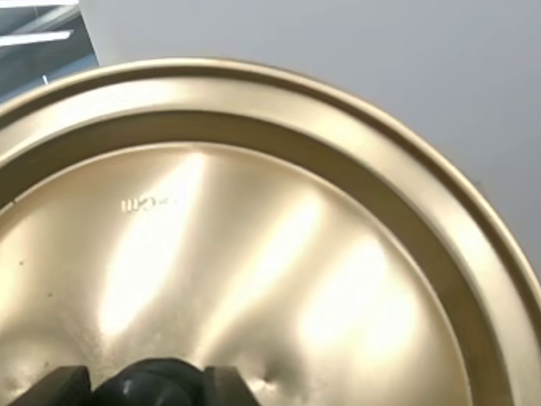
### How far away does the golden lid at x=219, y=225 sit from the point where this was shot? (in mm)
Roughly 150 millimeters from the viewpoint.

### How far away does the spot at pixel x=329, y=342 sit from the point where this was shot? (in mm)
Roughly 141 millimeters from the viewpoint.

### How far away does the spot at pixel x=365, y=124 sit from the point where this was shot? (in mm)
Roughly 152 millimeters from the viewpoint.

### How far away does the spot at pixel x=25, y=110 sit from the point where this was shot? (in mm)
Roughly 155 millimeters from the viewpoint.

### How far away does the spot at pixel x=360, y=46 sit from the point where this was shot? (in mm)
Roughly 601 millimeters from the viewpoint.

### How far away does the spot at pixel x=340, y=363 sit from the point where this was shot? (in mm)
Roughly 139 millimeters from the viewpoint.

